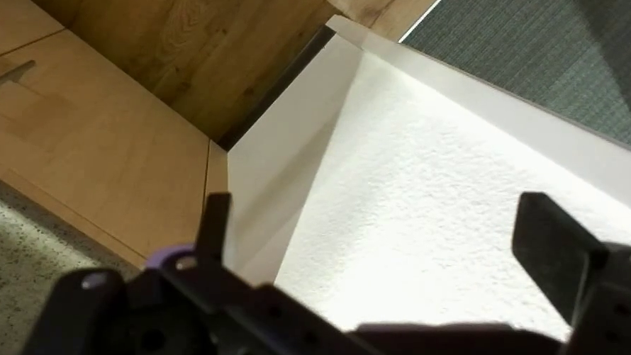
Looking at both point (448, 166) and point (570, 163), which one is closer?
point (570, 163)

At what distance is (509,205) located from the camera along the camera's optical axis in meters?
0.44

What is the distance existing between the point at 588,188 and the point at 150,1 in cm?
112.5

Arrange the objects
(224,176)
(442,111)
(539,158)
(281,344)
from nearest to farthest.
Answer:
(281,344), (539,158), (442,111), (224,176)

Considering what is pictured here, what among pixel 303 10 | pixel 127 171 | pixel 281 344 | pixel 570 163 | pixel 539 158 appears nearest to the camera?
pixel 281 344

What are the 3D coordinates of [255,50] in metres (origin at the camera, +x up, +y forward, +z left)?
(0.327, 1.322, 0.155)

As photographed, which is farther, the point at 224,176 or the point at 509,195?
the point at 224,176

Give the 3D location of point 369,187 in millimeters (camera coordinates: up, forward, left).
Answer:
(-12, 633, -64)

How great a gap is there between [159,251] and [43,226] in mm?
205

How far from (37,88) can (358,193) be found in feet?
1.75

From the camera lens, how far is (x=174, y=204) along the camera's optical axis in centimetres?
83.9

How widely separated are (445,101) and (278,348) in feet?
1.89

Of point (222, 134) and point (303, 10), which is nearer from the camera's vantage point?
point (303, 10)

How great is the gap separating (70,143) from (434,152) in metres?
0.51

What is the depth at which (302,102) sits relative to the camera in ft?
3.60

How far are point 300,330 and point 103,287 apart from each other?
0.141ft

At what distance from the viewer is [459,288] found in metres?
0.42

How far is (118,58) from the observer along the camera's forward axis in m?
1.27

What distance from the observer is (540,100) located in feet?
5.02

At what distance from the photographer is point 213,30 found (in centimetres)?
128.5

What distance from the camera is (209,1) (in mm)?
1257

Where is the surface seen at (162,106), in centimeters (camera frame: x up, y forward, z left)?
(16.8, 120.2, 36.3)

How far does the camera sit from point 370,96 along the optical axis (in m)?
0.82
